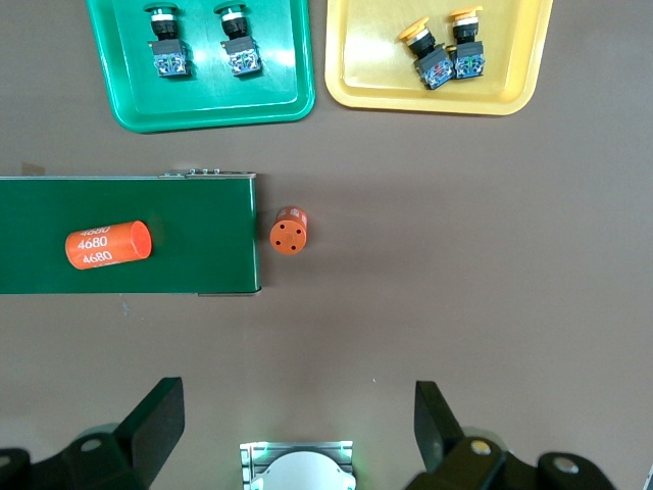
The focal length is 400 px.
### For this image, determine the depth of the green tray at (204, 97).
Roughly 19.9 in.

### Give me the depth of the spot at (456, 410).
Roughly 26.9 in.

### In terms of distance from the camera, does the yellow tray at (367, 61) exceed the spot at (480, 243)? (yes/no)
No.

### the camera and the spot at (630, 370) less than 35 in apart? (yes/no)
Yes.

